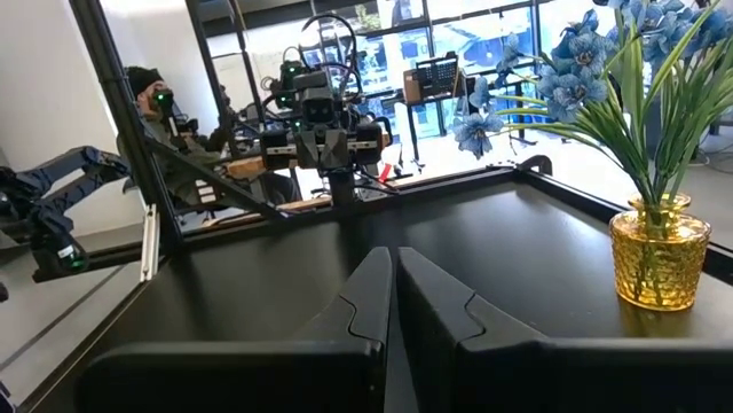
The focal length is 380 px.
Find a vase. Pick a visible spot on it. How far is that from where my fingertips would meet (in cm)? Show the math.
Where the fingertips would meet: pixel (404, 271), depth ≈ 10.9 cm
Vase: pixel (660, 236), depth ≈ 32.1 cm
Ahead = object depth - fingertip depth = 32.1 - 10.9 = 21.2 cm
Right of the fingertips ≈ 24.2 cm
Down from the fingertips ≈ 0.7 cm
Straight-line distance = sqrt(ahead^2 + right^2 + down^2) = sqrt(21.2^2 + 24.2^2 + 0.7^2) = 32.2 cm
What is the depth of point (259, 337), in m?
0.424
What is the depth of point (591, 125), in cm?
29.0
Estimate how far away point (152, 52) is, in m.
3.311
